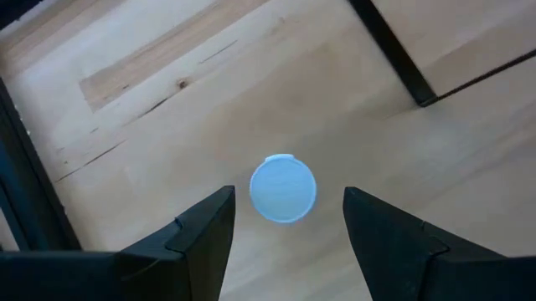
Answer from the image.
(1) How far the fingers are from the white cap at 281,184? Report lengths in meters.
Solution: About 0.008 m.
